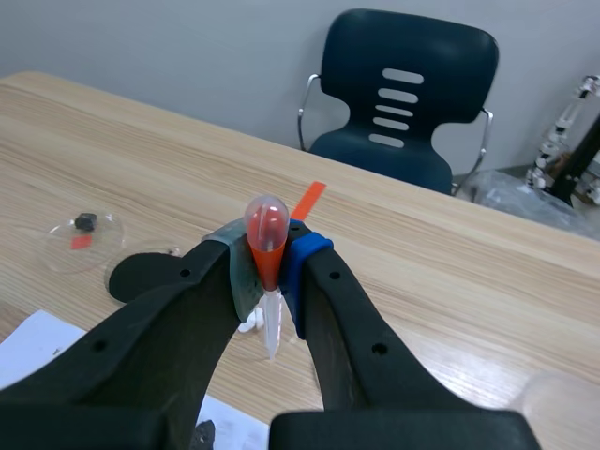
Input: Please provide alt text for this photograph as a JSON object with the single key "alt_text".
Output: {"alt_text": "A black two-fingered gripper holds a small object with a clear rounded top above a wooden table, with a chair on the far side."}
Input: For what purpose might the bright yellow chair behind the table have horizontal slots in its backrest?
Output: The chair is dark blue-green rather than bright yellow, and its slots may serve for ventilation.
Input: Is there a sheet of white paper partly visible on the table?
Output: Yes, at the lower left.
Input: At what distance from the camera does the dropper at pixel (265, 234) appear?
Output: About 10.0 centimeters
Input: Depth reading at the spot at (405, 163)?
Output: About 107.4 centimeters
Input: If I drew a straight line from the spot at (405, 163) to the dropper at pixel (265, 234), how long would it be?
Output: About 103.6 centimeters
